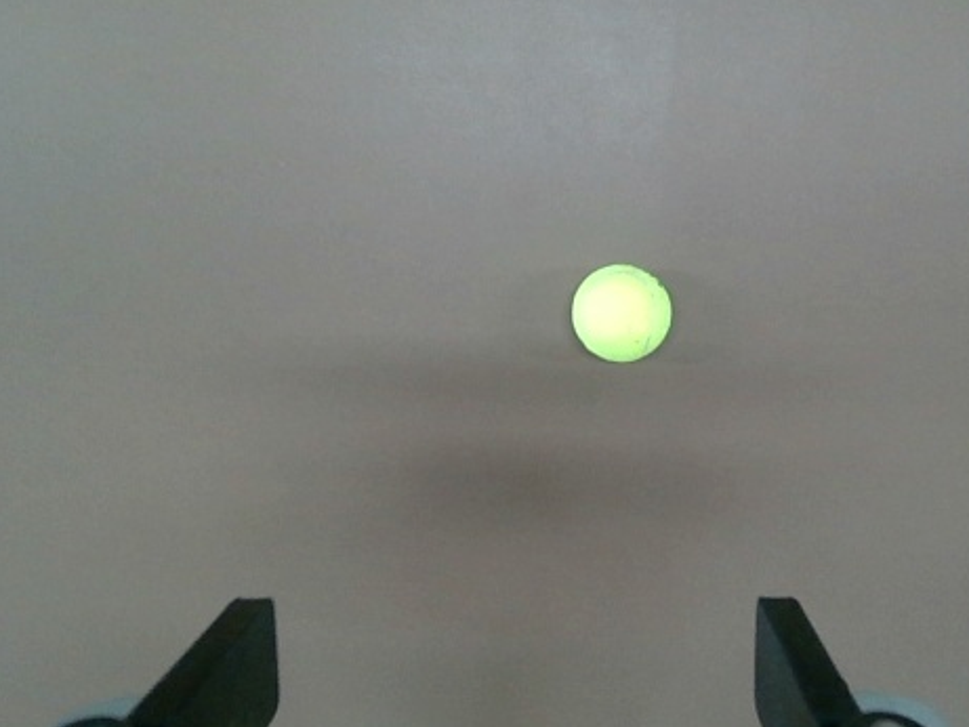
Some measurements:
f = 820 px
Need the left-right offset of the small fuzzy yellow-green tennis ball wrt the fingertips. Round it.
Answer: right: 4 cm
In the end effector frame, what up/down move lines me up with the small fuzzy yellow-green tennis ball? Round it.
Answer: up: 3 cm
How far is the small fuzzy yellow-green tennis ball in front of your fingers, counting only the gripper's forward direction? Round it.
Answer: approximately 37 cm
